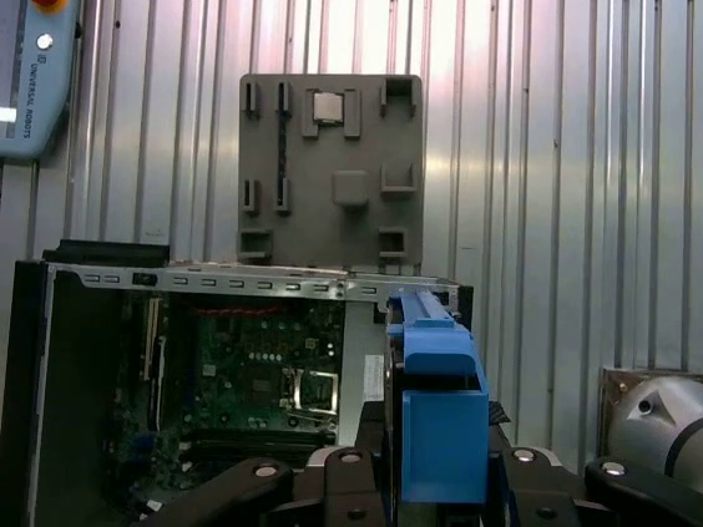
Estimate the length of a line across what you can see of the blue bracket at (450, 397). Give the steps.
Real size ≈ 2.1 cm
Endpoints: (403, 401), (487, 395)
Size in pixels = √((487 - 403)² + (401 - 395)²) = 84 px
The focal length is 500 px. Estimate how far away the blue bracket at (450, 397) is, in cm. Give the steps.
Distance from the camera = focal length · real size / size in pixels = 500 · 2.1 / 84 = 12.5 cm
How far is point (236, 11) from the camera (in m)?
0.575
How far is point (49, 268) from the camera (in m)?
0.387
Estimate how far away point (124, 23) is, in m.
0.569
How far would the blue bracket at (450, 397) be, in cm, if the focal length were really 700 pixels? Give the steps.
Distance from the camera = focal length · real size / size in pixels = 700 · 2.1 / 84 = 17.5 cm
